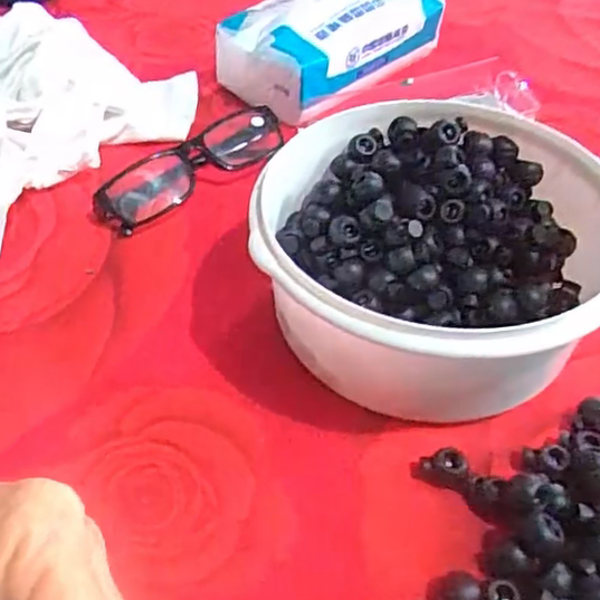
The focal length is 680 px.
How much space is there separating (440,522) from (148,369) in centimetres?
15.2

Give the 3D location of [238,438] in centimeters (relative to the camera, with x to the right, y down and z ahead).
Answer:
(-2.8, 6.3, 30.9)

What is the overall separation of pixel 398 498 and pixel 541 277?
0.132 m

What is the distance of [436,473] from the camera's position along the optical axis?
295mm

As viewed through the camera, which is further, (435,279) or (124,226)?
(124,226)

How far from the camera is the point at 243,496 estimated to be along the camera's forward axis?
0.291 meters

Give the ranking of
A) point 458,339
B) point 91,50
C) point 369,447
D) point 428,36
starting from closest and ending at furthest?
point 458,339, point 369,447, point 91,50, point 428,36

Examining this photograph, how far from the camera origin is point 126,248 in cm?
39.1

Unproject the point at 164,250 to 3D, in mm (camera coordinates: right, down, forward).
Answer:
(-80, -29, 392)

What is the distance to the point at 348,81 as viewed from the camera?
0.480 m

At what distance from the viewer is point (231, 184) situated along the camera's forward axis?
0.431m

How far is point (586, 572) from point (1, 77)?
1.449ft

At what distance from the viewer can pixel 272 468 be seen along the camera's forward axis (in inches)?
11.79

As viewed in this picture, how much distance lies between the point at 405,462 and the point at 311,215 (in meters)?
0.126

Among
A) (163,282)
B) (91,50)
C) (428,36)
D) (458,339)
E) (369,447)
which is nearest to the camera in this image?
(458,339)

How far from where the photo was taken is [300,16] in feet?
1.530

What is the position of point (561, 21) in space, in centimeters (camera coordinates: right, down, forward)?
(22.3, -23.9, 59.2)

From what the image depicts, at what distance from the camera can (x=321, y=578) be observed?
0.879ft

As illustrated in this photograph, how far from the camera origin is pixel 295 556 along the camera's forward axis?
0.273 metres

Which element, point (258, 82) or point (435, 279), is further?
point (258, 82)

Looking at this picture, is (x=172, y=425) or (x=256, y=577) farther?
(x=172, y=425)

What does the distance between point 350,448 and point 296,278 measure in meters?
0.085

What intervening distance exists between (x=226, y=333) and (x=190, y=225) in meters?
0.087
